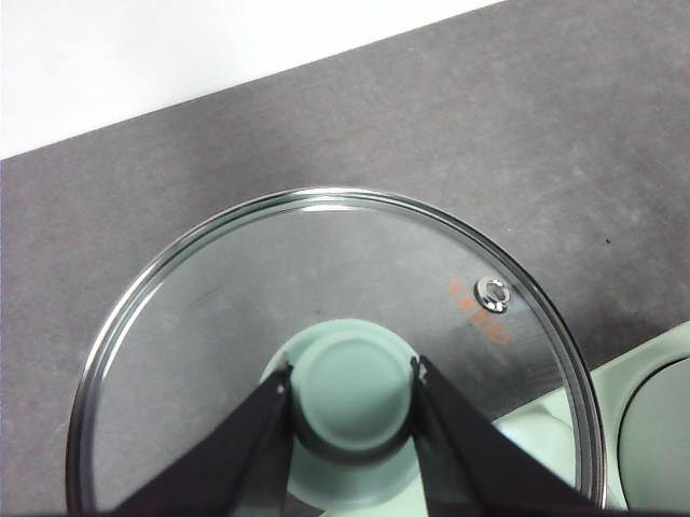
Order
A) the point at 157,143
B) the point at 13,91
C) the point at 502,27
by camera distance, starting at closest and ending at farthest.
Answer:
1. the point at 13,91
2. the point at 157,143
3. the point at 502,27

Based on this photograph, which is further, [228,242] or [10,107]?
[10,107]

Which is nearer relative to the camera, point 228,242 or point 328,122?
point 228,242

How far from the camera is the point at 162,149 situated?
0.445 metres

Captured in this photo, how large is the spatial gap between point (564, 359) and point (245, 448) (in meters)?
0.112

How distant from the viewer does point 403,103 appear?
47.9 cm

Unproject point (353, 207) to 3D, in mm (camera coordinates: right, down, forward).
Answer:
(0, -18, 173)

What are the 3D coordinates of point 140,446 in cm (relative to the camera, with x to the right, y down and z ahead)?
(-14.7, 13.0, 34.1)

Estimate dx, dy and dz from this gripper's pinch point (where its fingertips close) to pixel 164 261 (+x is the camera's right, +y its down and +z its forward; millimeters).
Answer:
(-62, -29, 35)

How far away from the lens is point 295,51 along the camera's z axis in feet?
1.560

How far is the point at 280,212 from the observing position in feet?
0.559

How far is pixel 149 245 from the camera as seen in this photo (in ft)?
1.331

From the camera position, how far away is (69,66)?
379 millimetres

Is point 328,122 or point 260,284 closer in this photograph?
point 260,284

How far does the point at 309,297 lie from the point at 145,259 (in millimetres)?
140

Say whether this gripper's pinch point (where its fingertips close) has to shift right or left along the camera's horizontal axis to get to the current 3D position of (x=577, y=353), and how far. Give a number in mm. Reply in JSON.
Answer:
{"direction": "right", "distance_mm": 70}

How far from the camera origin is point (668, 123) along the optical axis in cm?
48.3

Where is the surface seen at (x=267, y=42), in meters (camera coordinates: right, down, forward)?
(-0.078, -0.198, 0.449)

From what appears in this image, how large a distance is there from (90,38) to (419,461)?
393mm

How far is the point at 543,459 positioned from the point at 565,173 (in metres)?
0.301

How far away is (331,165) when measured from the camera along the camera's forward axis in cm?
44.6

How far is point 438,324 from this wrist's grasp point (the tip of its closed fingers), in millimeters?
272

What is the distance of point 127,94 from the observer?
429 millimetres

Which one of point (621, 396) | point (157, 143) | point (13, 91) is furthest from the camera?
point (157, 143)

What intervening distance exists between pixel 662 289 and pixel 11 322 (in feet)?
1.706

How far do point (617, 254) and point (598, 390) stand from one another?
0.151m

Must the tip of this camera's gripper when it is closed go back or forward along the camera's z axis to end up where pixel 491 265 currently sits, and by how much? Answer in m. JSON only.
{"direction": "forward", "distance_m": 0.041}
